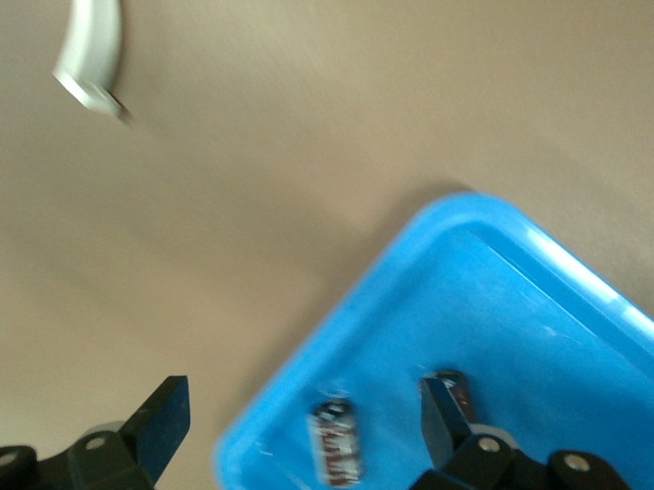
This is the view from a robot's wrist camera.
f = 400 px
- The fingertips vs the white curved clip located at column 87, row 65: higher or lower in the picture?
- lower
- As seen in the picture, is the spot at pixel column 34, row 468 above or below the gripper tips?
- below
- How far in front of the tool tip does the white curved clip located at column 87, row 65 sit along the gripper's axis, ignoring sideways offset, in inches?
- about 4.0 inches
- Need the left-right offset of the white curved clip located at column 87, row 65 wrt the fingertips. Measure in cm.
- left by 14.4 centimetres
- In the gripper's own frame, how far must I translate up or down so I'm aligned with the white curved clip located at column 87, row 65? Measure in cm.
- up by 17.1 centimetres
